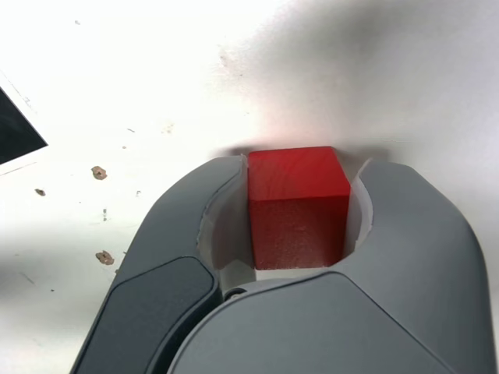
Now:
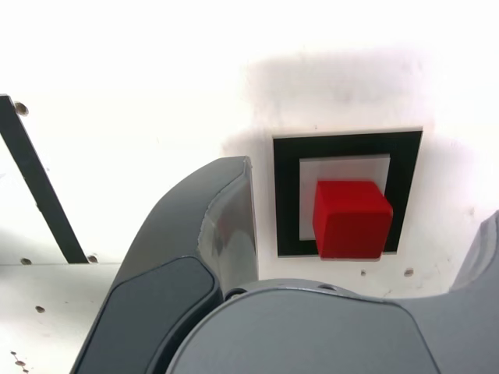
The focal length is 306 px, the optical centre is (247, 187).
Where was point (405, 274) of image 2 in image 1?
[97, 176]
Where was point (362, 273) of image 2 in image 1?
[41, 191]
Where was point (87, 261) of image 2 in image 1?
out of view
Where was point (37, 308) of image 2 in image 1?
out of view
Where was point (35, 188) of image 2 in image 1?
out of view
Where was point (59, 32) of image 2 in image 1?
out of view
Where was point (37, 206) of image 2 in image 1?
out of view
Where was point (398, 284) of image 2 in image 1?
[103, 195]
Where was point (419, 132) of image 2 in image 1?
out of view
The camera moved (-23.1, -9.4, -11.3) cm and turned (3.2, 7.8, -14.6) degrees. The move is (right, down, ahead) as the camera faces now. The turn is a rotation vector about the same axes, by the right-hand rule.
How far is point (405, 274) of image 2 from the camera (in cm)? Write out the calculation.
Match in image 1: (97, 176)
Lens distortion: small
With the camera's turn undone = (97, 176) rotated by (-3.2, -7.8, 14.6) degrees = (49, 147)
Disparity in x = 49 − 405 = -356 px
Pixels from centre = 49 − 247 = -198 px
Depth = (focal length × move right − pixels from centre × move ahead) / disparity = (306 × (-23.1) − (-198) × (-11.3)) / (-356) = (-7068.6 − 2237.4) / (-356) = -9306 / (-356) = 26.1 cm
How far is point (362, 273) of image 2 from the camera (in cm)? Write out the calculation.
Match in image 1: (41, 191)
Lens distortion: small
With the camera's turn undone = (41, 191) rotated by (-3.2, -7.8, 14.6) degrees = (-21, 146)
Disparity in x = -21 − 362 = -383 px
Pixels from centre = -21 − 247 = -268 px
Depth = (focal length × move right − pixels from centre × move ahead) / disparity = (306 × (-23.1) − (-268) × (-11.3)) / (-383) = (-7068.6 − 3028.4) / (-383) = -10097 / (-383) = 26.4 cm
